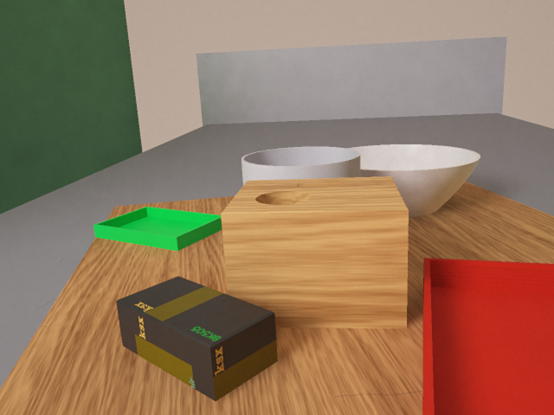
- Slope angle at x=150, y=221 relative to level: 0 deg
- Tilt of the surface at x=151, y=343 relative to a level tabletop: 90 deg
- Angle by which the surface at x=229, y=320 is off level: 0 deg
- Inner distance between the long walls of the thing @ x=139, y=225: 5.6 cm
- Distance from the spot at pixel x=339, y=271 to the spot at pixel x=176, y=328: 8.1 cm
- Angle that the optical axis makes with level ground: 15 deg
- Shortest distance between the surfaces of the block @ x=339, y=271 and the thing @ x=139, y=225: 7.4 cm
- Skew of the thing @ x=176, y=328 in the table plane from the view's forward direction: 46 deg
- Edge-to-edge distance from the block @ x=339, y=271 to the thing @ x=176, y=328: 0.9 cm
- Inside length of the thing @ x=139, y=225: 8.4 cm
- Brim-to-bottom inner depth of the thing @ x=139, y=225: 0.9 cm
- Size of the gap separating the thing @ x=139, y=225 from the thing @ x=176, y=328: 11.0 cm
